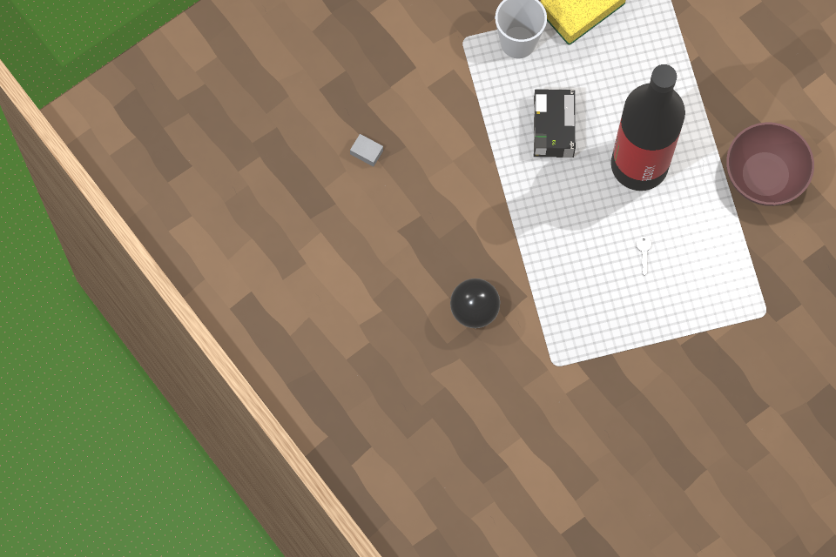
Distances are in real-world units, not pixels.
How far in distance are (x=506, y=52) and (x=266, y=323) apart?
483 millimetres

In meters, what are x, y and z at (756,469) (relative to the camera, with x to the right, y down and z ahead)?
(0.425, 0.240, 2.985)

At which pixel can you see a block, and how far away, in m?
(367, 150), 3.091 m

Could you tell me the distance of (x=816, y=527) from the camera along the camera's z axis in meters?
2.963

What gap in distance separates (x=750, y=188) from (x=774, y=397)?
0.280m

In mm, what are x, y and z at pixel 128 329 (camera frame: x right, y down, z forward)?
(-428, 75, 3517)

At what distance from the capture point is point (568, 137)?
10.101ft

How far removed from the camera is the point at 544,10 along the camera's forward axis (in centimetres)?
308.1

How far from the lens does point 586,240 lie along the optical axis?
120.97 inches

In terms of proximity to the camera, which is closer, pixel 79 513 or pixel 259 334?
pixel 259 334

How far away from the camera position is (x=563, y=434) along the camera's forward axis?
2997 mm

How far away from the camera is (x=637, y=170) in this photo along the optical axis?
9.919ft

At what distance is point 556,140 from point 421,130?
0.179 metres

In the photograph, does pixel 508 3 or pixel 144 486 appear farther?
pixel 144 486

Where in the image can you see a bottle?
[649,131]

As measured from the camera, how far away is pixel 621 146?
2998 mm

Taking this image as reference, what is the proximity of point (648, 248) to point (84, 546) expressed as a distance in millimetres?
1098

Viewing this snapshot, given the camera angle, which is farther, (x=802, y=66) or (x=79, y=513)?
(x=79, y=513)

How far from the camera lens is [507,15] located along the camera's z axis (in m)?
3.120
